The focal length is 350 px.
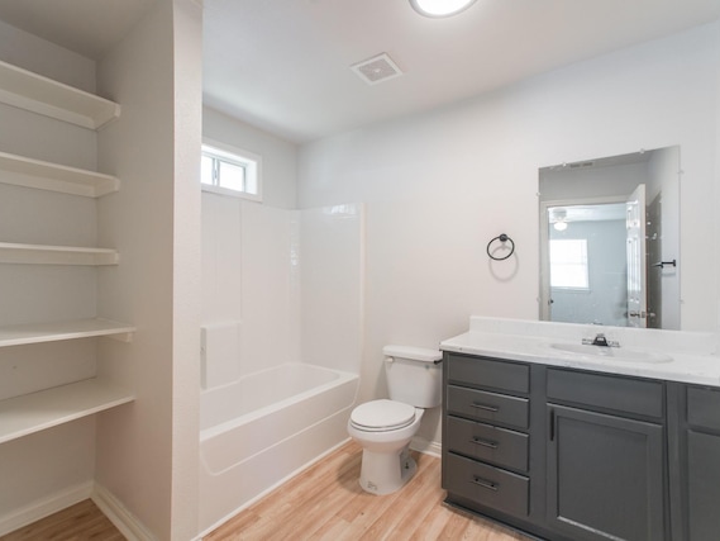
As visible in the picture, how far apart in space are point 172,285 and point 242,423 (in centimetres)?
93

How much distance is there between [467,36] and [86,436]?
10.0ft

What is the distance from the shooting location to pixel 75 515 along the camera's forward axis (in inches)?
72.5

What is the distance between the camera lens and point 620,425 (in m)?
1.55

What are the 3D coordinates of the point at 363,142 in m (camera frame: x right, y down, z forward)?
(0.03, -1.07, 2.93)

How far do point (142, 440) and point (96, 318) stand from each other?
802mm

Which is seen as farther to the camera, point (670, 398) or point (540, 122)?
point (540, 122)

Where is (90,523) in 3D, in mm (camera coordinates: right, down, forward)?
(-1401, 1314, 1782)

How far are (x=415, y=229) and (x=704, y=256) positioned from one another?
158cm

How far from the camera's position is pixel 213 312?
2.62 metres

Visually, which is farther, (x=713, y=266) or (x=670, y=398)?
(x=713, y=266)

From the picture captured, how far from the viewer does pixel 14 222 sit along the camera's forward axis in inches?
69.0

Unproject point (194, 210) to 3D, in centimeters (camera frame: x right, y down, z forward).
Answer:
(-77, -28, 160)

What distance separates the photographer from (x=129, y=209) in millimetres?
1787

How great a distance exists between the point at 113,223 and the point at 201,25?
112 centimetres

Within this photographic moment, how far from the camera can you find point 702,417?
1412 millimetres

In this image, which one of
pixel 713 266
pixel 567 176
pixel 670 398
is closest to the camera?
pixel 670 398

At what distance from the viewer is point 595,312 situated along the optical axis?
6.80 feet

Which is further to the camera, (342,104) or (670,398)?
(342,104)

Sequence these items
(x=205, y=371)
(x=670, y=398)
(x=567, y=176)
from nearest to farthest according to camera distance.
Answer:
(x=670, y=398), (x=567, y=176), (x=205, y=371)

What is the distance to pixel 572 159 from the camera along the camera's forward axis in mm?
2122

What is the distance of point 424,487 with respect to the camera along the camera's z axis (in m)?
2.18

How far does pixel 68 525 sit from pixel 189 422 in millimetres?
965
